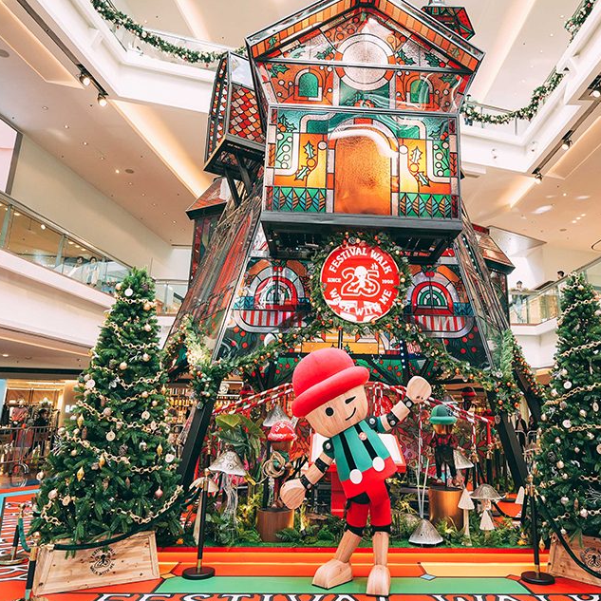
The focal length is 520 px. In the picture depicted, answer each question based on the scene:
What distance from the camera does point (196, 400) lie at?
6.14 m

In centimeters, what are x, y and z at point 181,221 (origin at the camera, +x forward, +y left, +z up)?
(2067, 468, 316)

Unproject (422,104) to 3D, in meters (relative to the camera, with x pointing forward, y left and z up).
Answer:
(6.42, -1.56, 2.52)

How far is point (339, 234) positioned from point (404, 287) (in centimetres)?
102

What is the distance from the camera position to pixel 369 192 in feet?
19.5

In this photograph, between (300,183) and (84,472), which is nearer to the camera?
(84,472)

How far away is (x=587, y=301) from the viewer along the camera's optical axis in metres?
4.98

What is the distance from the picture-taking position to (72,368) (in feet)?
57.4

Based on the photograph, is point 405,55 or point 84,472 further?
point 405,55

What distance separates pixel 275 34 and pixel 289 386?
4355 mm

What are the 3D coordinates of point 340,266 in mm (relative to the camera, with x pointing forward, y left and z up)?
(6164, -486, 418)

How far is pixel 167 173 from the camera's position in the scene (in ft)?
53.3

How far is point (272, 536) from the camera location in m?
6.08

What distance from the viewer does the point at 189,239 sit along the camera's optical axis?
911 inches

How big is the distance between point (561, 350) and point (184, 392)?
10047 mm

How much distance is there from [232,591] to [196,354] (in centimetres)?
273

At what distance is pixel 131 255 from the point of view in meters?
19.9

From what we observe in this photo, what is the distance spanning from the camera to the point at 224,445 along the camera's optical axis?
668 cm

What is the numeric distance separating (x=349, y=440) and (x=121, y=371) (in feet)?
7.27

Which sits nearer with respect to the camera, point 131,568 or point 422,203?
point 131,568

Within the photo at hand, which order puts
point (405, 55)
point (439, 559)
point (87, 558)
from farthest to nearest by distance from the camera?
point (405, 55) → point (439, 559) → point (87, 558)

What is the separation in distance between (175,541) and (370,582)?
232 centimetres

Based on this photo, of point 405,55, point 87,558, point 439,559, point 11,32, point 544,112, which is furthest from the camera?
point 544,112
